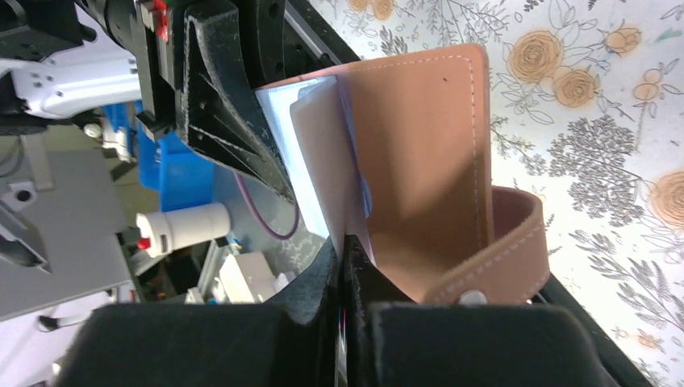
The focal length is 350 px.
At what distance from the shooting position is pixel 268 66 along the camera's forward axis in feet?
0.622

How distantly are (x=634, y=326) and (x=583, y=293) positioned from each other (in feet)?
0.124

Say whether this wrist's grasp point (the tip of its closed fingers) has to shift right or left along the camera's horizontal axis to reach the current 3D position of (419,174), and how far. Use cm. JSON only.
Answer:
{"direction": "right", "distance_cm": 2.9}

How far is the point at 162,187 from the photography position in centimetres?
70.2

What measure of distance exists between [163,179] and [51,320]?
2.704 m

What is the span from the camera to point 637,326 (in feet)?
0.860

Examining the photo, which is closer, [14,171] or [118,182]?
[14,171]

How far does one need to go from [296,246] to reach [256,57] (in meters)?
0.435

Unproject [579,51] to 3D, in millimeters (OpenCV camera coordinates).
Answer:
(175, -109, 258)

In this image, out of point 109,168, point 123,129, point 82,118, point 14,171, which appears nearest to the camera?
point 14,171

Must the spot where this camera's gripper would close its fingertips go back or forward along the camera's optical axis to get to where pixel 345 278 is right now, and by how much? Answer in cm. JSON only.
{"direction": "back", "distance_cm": 5.5}

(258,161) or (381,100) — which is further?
(258,161)

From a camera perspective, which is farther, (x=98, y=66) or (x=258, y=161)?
(x=98, y=66)

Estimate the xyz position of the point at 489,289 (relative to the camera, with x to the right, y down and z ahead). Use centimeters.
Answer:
(3.9, 2.5, 9.4)

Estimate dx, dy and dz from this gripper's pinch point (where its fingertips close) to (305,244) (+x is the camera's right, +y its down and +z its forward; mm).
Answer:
(-64, 58, 418)

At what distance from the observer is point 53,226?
1.973m

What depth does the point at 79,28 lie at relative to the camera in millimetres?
228

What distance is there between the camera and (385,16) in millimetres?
377

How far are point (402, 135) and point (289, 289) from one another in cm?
7.7

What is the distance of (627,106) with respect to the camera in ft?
0.799

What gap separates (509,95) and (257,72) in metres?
0.220

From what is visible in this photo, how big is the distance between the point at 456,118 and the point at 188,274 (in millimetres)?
3018

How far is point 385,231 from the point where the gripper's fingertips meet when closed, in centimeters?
2.2

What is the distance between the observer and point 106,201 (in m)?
2.211

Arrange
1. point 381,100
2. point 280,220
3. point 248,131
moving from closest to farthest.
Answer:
point 381,100
point 248,131
point 280,220

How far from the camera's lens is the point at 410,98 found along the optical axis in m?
0.125

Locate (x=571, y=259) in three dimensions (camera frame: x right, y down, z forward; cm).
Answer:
(18.8, 5.1, 28.7)
